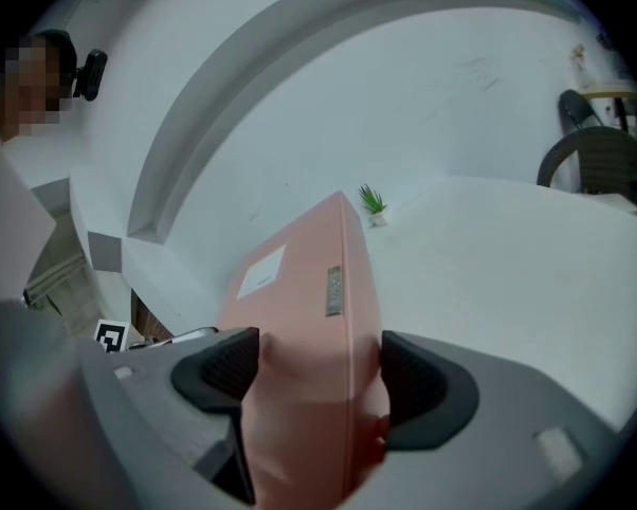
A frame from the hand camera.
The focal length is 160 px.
How far from the camera would you say pixel (240, 181) is? Round it. Say it as you would aloud. Answer: Fifty-one centimetres.
Camera distance of pixel (294, 198)? Round it. Say it as you would aloud. Answer: Fifty-two centimetres.
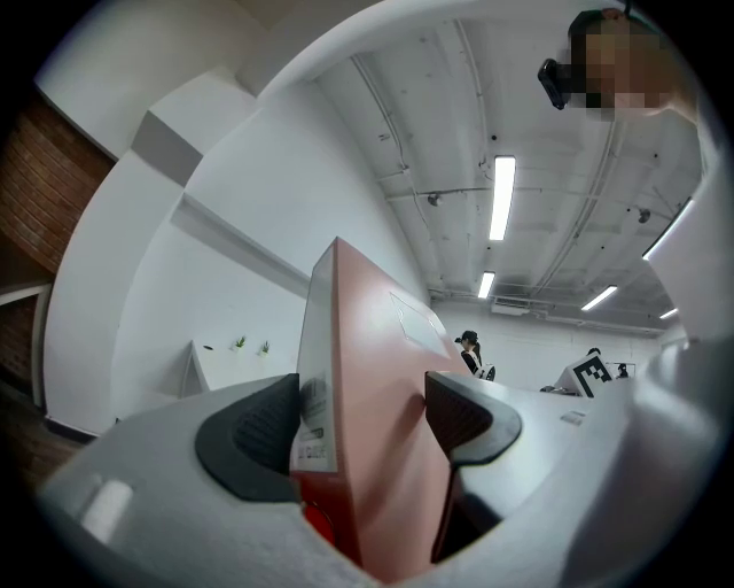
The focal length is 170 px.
How far from the camera would you say the folder @ (368, 425) is? Round it. Say it as you would aloud. Answer: Eight centimetres.
Camera distance of pixel (502, 183)? Round it. Say it as you would aloud. Answer: One hundred thirty-two centimetres.
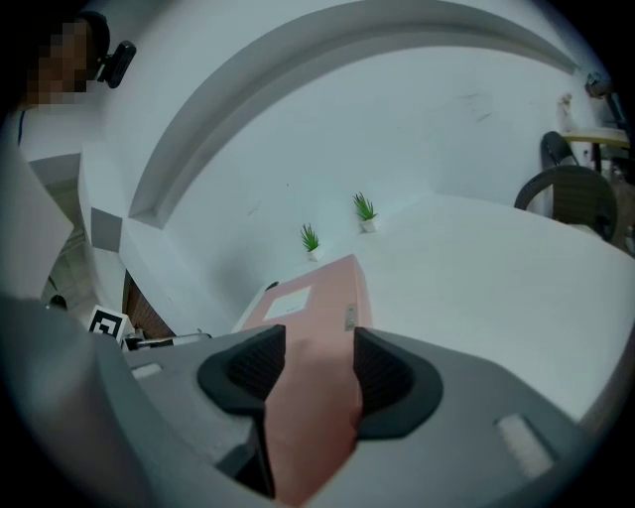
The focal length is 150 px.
How far from the camera would you say pixel (295, 205) is? Round it. Say it as you would aloud. Answer: Fifty-three centimetres.
Camera distance of pixel (350, 233)? Round it. Say it as you would aloud. Answer: Fifty-five centimetres.
